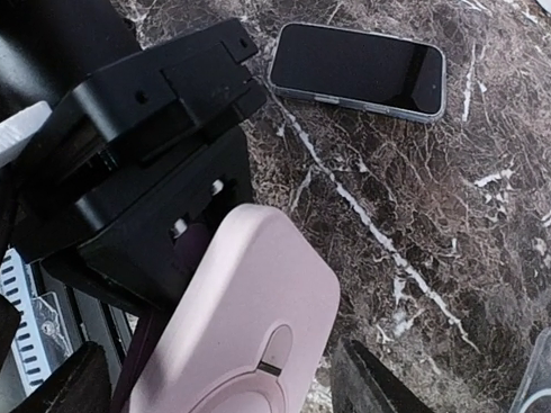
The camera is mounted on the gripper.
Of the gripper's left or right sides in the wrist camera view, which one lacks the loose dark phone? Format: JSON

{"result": "left"}

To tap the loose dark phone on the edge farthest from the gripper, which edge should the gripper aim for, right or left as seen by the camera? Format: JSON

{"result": "right"}

